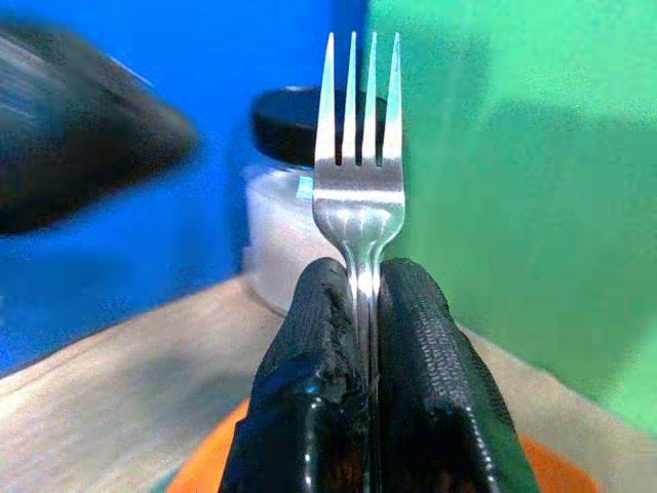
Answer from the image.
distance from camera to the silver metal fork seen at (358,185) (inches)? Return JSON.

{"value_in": 4.4}

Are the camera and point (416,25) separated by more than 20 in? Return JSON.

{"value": false}

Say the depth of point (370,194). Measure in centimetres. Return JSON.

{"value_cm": 11.1}

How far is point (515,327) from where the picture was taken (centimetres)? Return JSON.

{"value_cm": 27.9}

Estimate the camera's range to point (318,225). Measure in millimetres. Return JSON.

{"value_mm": 111}

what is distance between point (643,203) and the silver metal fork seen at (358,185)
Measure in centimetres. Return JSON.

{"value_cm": 17.0}

